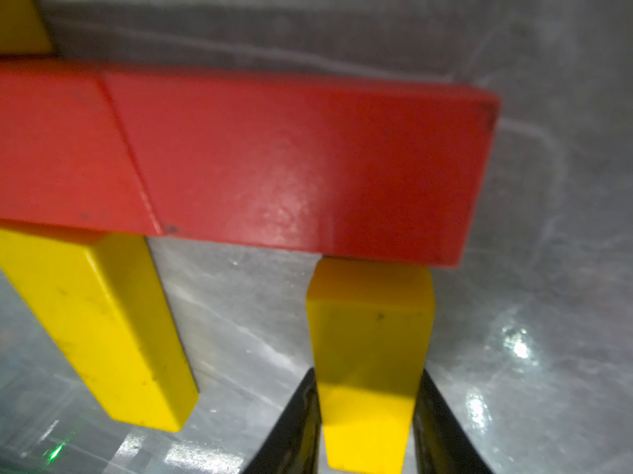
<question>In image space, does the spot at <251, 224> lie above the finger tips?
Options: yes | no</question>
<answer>yes</answer>
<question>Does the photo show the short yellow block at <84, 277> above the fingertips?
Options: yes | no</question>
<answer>yes</answer>
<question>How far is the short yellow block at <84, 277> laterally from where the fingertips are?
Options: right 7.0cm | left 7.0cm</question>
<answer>left 7.0cm</answer>
